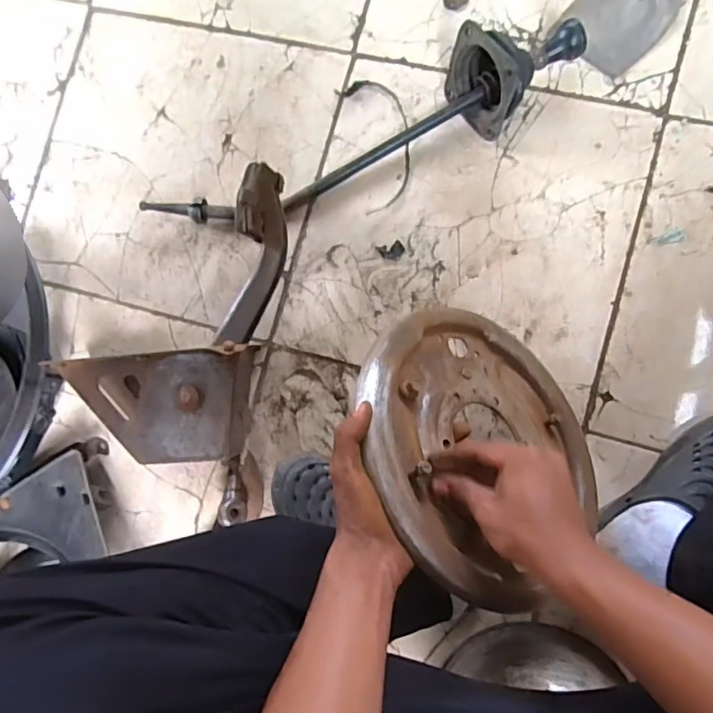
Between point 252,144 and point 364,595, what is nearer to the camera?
point 364,595

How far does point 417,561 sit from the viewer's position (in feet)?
1.409

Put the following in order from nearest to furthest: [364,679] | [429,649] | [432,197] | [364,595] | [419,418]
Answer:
[364,679] → [364,595] → [419,418] → [429,649] → [432,197]

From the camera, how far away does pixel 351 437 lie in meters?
0.441

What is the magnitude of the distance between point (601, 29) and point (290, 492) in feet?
2.193

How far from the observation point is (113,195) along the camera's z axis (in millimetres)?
753

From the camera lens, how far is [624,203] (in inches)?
25.56

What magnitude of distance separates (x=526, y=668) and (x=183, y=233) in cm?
65.4

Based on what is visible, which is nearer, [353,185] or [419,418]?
[419,418]

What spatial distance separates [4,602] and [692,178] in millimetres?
767

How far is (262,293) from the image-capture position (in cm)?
64.8

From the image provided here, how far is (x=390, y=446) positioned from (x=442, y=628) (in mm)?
312

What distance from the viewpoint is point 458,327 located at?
57.8 cm

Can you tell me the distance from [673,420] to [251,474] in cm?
50.9

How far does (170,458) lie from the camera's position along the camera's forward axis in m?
0.652

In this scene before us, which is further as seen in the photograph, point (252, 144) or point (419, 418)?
point (252, 144)

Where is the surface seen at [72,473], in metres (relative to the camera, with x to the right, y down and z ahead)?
(-0.352, 0.146, 0.684)

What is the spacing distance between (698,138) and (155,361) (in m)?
0.691

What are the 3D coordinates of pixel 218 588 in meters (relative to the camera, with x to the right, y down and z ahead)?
(-0.103, 0.175, 0.406)

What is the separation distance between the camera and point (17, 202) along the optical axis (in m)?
0.774

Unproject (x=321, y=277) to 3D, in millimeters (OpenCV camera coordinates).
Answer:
(-44, -99, 702)

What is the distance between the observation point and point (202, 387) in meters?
0.645

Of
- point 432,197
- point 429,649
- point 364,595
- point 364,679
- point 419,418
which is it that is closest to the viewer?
point 364,679
